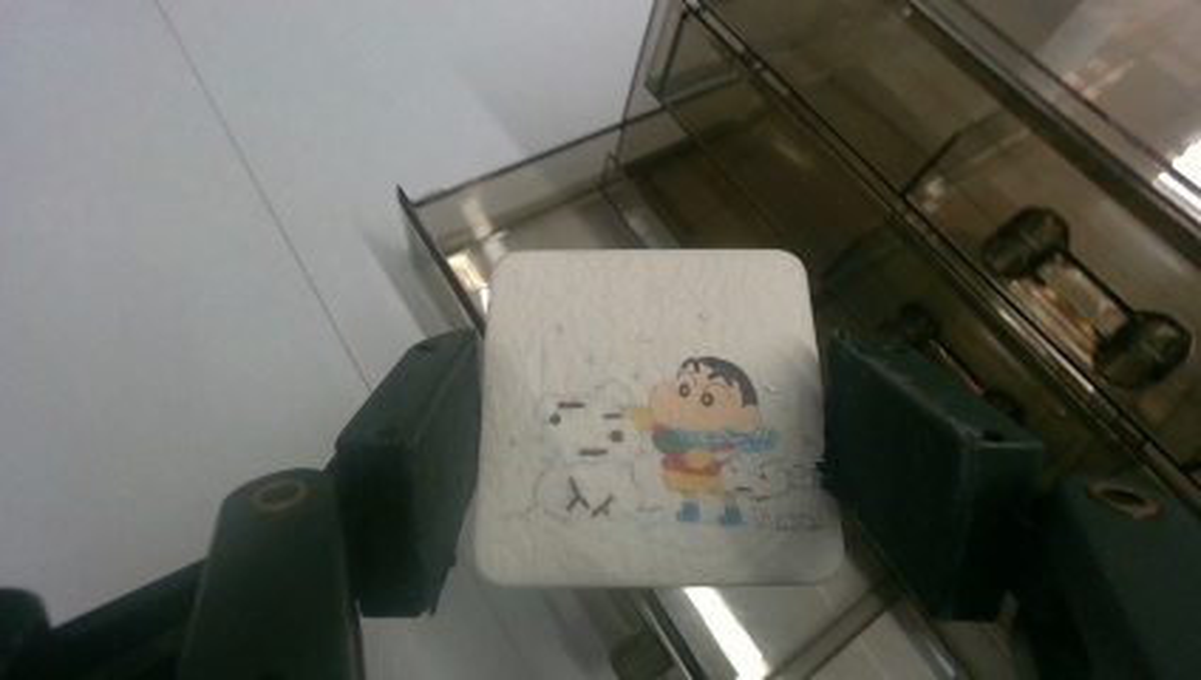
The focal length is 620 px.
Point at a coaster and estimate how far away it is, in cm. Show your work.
Location: (652, 432)
Edge pixels: (482, 417), (822, 417)
Span in pixels = 822 − 482 = 340 px
Physical span ≈ 4.9 cm
Distance from the camera = focal length × physical span ÷ span in pixels = 620 × 4.9 ÷ 340 = 8.9 cm
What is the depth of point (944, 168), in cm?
12.0
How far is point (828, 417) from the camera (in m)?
0.09
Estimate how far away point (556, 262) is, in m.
0.10
